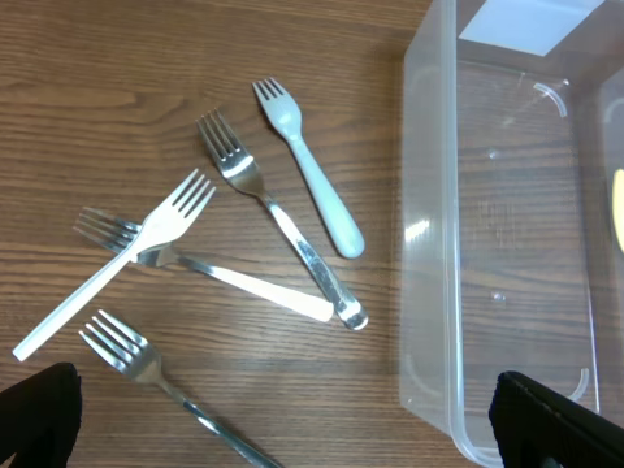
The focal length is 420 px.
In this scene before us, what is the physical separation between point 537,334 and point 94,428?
0.327m

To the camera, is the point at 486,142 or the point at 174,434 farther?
the point at 486,142

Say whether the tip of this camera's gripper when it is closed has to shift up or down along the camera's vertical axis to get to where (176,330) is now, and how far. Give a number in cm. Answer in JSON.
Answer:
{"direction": "down", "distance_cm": 3.2}

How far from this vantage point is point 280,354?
294 millimetres

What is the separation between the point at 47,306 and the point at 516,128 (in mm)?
397

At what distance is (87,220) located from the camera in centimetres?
28.8

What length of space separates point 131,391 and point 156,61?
247mm

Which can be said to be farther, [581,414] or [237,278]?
[237,278]

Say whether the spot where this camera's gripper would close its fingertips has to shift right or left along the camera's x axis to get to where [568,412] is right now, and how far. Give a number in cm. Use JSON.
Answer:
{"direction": "right", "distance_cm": 5.1}

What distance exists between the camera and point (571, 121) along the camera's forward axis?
15.44 inches

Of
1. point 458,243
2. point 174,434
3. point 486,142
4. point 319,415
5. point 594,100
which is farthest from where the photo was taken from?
point 594,100

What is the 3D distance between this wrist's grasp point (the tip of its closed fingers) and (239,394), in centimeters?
20.6

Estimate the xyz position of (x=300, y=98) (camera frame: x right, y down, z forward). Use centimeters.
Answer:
(-1.0, -11.1, 34.4)

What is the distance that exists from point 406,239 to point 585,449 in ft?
0.854

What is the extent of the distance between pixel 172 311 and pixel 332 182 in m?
0.153

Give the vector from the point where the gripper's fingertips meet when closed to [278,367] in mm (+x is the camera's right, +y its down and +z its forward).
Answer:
(-17, 58, 197)

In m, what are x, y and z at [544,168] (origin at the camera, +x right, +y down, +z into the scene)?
(0.200, -0.057, 0.374)

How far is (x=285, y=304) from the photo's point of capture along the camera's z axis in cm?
30.2

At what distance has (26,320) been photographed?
0.871 ft

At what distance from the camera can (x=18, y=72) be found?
0.303 metres

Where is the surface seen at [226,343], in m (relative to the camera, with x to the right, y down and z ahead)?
(-0.059, 0.076, 0.288)

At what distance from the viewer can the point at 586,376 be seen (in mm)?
337

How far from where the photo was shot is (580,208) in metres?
0.372

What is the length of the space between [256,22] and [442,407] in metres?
0.320

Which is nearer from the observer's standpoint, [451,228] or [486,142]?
[451,228]

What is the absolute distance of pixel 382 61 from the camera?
0.368 metres

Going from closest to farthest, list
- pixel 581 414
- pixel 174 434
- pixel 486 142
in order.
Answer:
1. pixel 581 414
2. pixel 174 434
3. pixel 486 142
